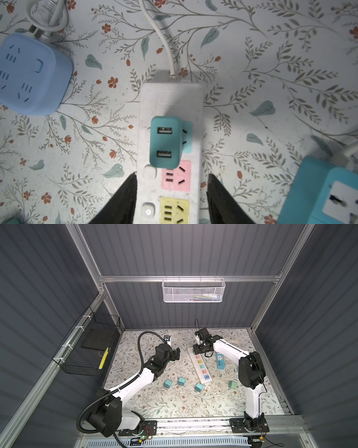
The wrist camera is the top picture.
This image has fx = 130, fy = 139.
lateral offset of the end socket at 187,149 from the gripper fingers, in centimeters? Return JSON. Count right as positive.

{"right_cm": 1.9}

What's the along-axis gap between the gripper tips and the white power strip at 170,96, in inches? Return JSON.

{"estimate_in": 3.1}

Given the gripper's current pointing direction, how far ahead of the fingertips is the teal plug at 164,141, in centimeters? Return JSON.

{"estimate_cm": 2.0}

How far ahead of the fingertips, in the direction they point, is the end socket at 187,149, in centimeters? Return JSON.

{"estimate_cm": 4.9}

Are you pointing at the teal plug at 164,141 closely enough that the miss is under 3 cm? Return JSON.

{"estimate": true}

